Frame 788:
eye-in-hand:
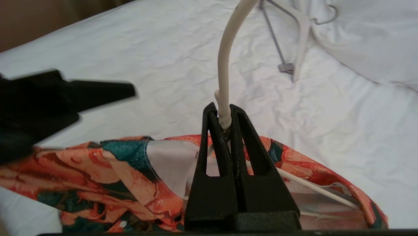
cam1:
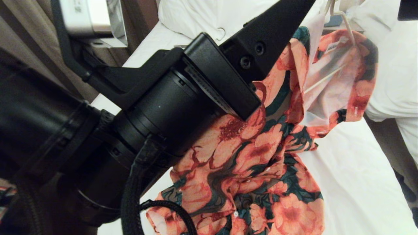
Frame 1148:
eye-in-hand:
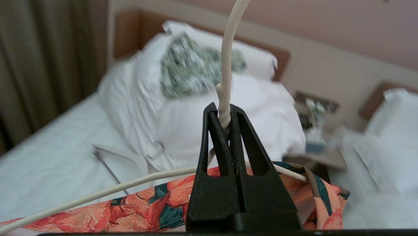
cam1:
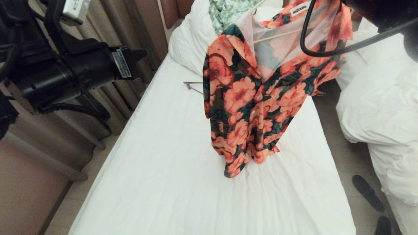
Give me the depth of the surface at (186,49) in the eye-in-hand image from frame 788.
Approximately 730 millimeters
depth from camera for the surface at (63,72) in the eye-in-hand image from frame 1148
Approximately 1632 millimeters
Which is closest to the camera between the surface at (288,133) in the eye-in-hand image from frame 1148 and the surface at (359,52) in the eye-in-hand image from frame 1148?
The surface at (288,133) in the eye-in-hand image from frame 1148
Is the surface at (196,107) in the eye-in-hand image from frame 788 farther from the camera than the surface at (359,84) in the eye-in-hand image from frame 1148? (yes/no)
No
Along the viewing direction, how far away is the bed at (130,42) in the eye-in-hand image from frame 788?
Approximately 703 millimeters
